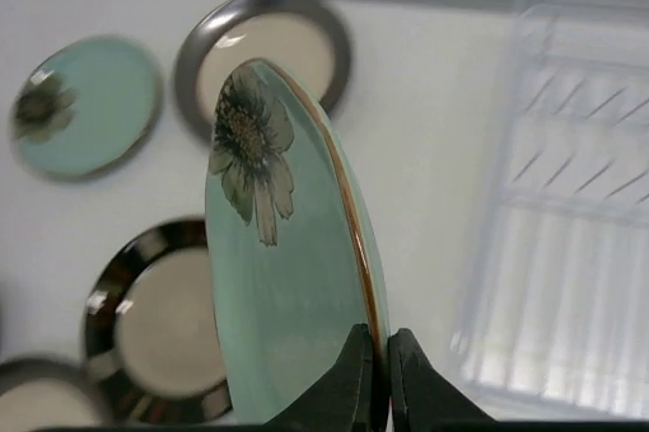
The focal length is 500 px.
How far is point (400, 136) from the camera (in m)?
0.560
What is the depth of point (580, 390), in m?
0.464
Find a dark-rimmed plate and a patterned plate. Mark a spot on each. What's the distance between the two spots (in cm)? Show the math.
Dark-rimmed plate: at (252, 4), depth ≈ 61.7 cm
Patterned plate: at (83, 112), depth ≈ 63.6 cm
Offset across the image ≈ 25.7 cm
Depth offset = 63.6 - 61.7 = 1.9 cm
Distance = sqrt(offset across the image^2 + depth offset^2) = sqrt(25.7^2 + 1.9^2) = 25.8 cm
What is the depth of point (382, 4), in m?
0.614
